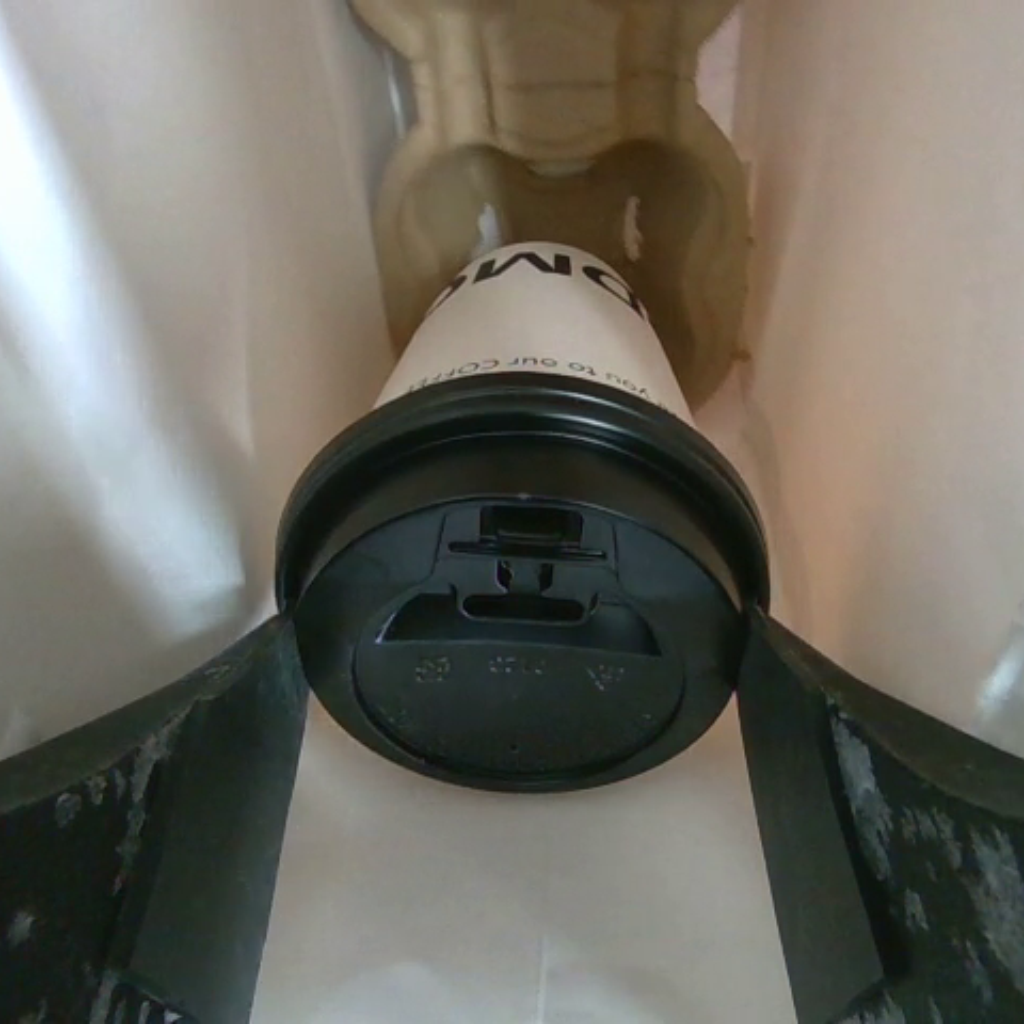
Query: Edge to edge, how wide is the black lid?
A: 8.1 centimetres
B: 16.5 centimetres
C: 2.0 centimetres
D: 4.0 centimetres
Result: A
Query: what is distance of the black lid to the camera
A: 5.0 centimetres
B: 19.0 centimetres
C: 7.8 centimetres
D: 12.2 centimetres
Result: D
